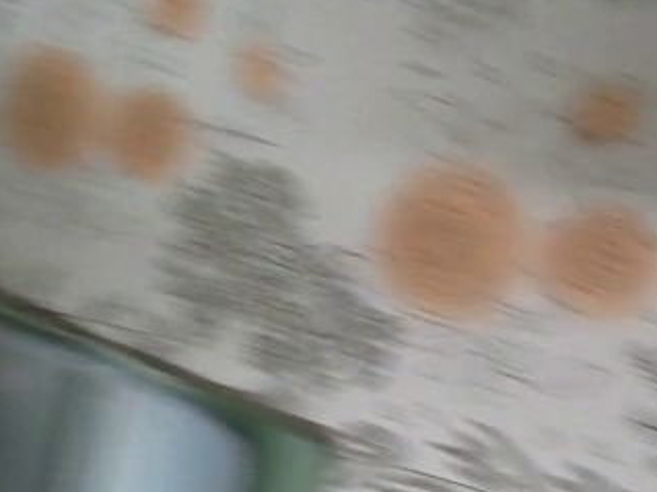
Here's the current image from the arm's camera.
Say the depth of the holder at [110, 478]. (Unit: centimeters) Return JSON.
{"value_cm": 25.6}
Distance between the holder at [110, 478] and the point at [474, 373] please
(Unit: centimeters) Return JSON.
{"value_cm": 12.1}
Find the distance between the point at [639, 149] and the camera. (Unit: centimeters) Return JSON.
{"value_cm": 19.9}
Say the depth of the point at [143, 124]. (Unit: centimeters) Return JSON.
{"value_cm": 27.1}
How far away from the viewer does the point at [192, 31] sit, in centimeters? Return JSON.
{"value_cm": 26.5}
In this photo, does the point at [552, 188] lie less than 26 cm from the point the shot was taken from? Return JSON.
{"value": true}
